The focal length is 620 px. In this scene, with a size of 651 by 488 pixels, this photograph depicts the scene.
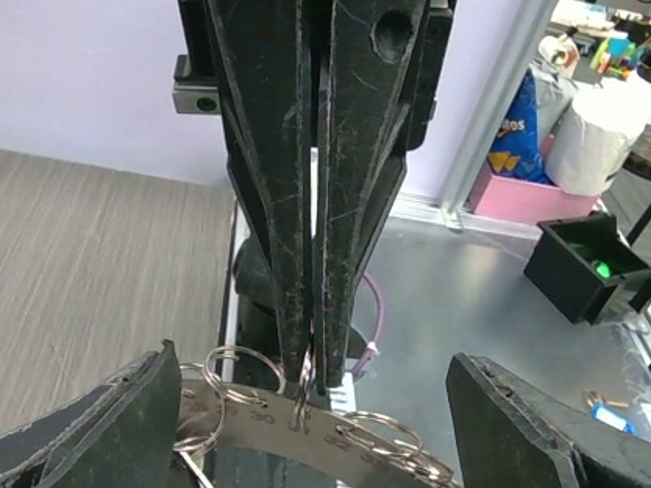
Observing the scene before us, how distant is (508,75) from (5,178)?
1.984 ft

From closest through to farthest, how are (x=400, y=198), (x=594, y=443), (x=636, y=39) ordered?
(x=594, y=443) < (x=400, y=198) < (x=636, y=39)

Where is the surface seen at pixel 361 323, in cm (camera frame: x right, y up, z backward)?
(3.9, -8.7, -66.4)

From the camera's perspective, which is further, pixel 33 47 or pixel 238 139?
pixel 33 47

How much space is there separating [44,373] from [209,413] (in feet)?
1.410

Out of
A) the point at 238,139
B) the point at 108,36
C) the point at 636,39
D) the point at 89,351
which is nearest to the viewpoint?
the point at 238,139

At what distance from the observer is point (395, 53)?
0.130 m

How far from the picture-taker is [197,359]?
57.5cm

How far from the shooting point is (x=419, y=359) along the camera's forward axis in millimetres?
643

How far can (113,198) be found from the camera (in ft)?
2.398

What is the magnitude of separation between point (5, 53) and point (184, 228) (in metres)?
0.277

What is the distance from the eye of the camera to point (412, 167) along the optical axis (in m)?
0.854

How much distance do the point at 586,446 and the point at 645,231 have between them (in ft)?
9.286

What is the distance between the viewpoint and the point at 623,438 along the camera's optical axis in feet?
0.290

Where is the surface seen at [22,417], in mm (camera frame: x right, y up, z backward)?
(-247, -141, -489)

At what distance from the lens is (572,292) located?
74.2 cm

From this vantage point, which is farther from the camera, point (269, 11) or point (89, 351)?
point (89, 351)

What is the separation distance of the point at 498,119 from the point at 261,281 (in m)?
0.435

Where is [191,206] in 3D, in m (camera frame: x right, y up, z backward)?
(-0.164, 0.045, -0.755)

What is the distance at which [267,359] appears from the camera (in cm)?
56.1

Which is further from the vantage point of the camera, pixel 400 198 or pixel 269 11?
pixel 400 198

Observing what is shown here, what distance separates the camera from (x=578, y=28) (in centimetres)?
122.3
